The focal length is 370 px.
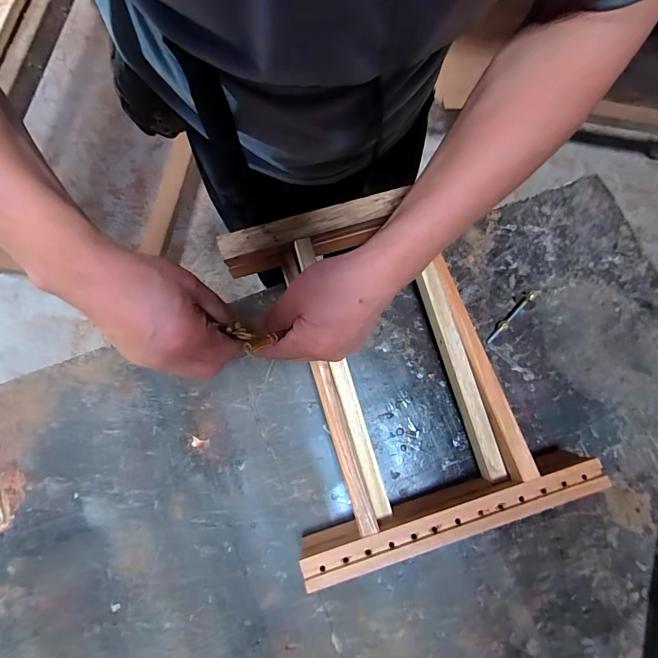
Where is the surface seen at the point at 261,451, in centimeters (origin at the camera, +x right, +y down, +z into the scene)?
(-8.1, 14.7, 44.0)

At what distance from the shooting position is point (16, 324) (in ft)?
3.723

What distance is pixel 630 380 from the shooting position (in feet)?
1.528

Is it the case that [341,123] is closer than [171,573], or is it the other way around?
[341,123]

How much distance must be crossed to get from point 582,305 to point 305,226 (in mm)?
378

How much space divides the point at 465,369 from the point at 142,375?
391mm

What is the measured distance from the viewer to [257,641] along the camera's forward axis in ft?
1.298

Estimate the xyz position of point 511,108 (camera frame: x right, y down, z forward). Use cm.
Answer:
(12.7, -15.3, 25.5)

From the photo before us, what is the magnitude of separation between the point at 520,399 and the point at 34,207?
516mm

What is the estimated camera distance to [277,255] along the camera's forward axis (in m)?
0.467

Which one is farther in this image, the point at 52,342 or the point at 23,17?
the point at 52,342

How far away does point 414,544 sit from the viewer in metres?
0.366

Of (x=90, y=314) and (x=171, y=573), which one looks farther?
(x=171, y=573)

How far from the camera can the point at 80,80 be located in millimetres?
1244

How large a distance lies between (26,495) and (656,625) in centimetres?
71.4

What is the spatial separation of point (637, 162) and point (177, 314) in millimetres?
1834

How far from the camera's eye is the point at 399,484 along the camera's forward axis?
0.435 m

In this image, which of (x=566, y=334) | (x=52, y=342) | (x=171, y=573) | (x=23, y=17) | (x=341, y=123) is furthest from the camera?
(x=52, y=342)

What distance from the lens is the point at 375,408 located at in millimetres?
455

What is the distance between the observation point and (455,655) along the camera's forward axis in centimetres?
39.7

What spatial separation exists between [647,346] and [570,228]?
0.181 m

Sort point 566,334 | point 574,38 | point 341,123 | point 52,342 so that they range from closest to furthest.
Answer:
point 574,38 → point 341,123 → point 566,334 → point 52,342

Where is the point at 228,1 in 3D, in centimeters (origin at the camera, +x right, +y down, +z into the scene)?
(-5.9, -19.3, 21.6)
